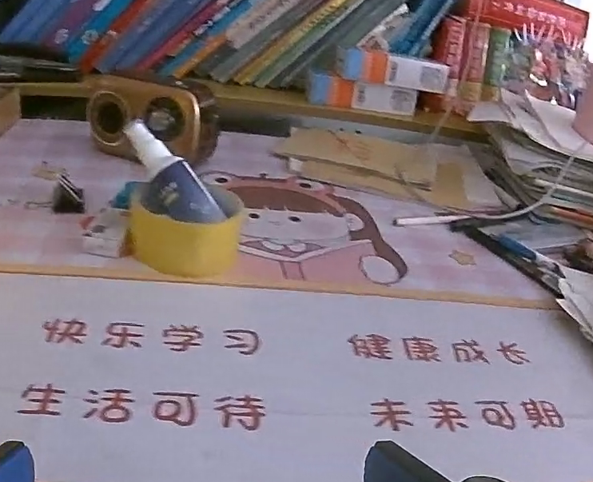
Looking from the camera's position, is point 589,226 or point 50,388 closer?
point 50,388

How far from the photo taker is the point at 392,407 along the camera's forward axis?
13.53 inches

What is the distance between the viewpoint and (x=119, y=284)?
0.409 meters

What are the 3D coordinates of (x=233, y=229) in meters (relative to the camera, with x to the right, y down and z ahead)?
(-0.046, -0.009, 0.436)

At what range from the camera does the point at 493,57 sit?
0.835m

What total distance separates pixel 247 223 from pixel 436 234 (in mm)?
185

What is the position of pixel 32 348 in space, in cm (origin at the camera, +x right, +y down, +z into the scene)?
(-15.9, 6.3, 33.2)

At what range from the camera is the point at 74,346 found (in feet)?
1.119

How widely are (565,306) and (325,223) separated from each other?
22.7 centimetres

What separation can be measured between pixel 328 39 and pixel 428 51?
148 millimetres

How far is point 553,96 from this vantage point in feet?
2.621

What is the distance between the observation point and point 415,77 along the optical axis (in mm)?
780

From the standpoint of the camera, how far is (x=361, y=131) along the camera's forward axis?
80.2 cm

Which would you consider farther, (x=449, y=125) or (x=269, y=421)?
(x=449, y=125)

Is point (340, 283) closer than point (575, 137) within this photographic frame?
Yes

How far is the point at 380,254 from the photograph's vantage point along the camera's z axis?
0.513 meters

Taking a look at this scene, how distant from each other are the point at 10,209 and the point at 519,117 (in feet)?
1.879

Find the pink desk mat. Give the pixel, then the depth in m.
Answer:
(218, 296), 0.416 m
